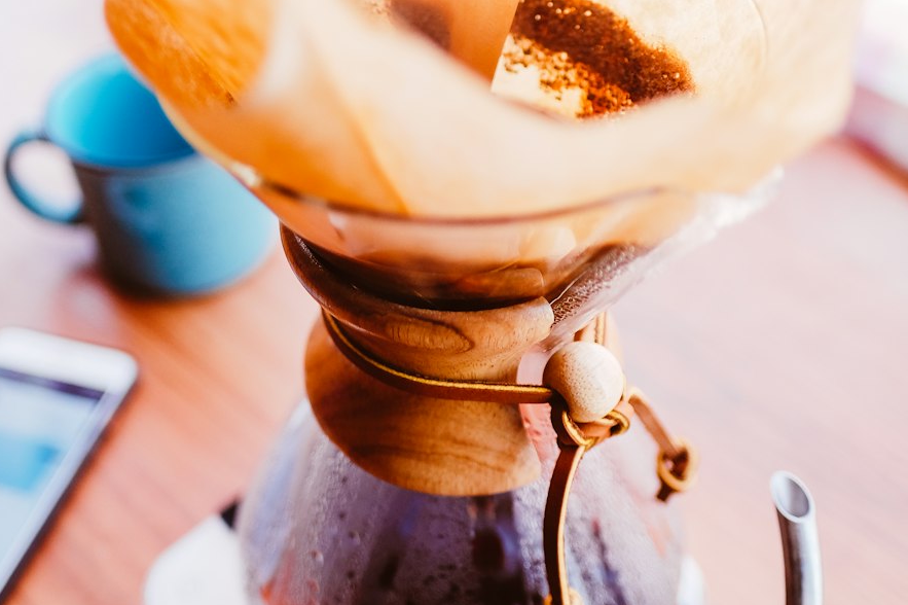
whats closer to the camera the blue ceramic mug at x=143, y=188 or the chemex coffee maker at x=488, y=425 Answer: the chemex coffee maker
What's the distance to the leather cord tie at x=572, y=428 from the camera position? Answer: ~273 millimeters
